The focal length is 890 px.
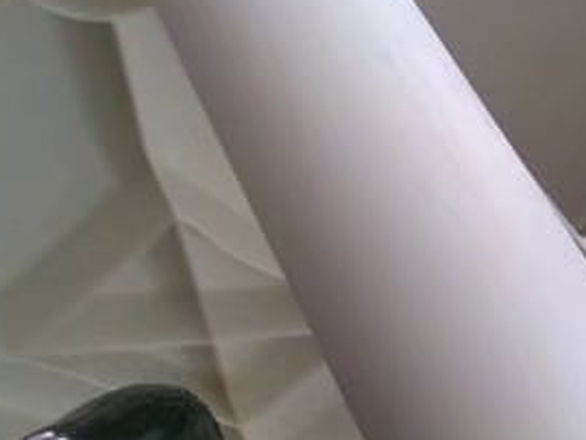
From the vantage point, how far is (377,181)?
0.101m

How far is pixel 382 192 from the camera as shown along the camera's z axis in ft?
0.327

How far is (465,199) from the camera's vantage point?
97 millimetres

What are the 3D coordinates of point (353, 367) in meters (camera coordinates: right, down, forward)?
(0.007, 0.016, 0.095)

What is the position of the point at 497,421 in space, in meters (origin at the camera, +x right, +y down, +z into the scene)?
(0.019, 0.019, 0.080)

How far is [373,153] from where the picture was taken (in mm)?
103

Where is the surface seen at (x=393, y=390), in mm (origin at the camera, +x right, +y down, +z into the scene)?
(10, 18, 90)

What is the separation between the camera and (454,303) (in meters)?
0.089

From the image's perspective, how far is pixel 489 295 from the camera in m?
0.088

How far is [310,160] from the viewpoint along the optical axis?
0.107 meters

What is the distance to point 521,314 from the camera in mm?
86

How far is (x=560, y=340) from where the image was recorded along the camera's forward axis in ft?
0.275
